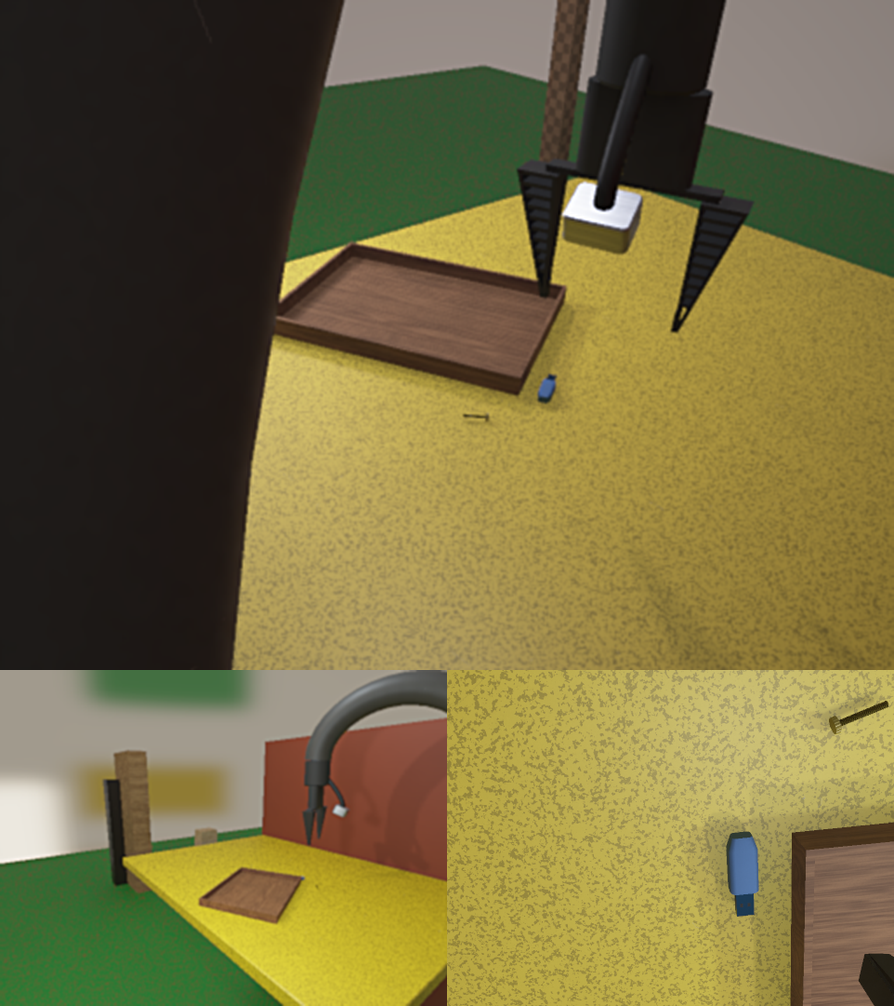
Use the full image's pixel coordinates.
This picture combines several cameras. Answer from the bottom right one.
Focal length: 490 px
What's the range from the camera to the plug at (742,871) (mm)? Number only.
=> 219
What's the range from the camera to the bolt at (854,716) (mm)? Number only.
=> 204
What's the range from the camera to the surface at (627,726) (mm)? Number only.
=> 204
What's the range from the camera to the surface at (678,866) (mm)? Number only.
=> 228
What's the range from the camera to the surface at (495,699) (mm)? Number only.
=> 198
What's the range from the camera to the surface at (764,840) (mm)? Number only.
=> 226
